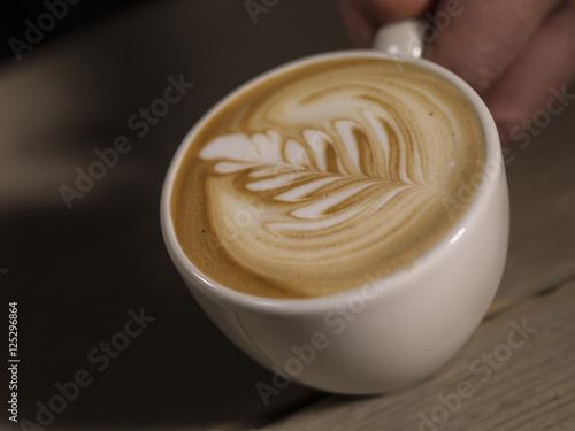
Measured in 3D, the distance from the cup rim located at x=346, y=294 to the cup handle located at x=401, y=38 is 114 millimeters.
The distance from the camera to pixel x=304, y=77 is 349 millimeters.
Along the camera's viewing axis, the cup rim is 272 millimeters out.
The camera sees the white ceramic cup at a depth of 275 millimeters.
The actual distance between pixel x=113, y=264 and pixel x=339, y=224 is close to 122 millimeters.
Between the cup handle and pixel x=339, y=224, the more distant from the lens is the cup handle.
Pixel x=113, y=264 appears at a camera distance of 388 millimeters.
